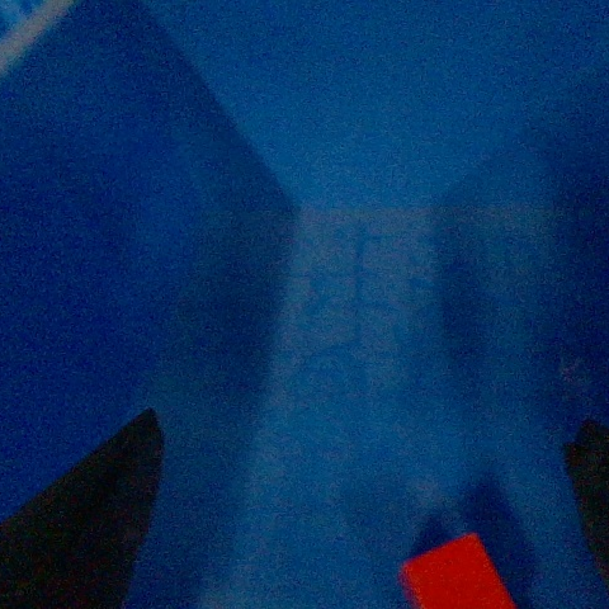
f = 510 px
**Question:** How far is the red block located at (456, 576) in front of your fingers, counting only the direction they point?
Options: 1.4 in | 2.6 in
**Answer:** 1.4 in

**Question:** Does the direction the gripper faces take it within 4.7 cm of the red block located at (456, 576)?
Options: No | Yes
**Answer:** No

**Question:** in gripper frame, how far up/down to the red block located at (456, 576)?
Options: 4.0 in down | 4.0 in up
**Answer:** 4.0 in down

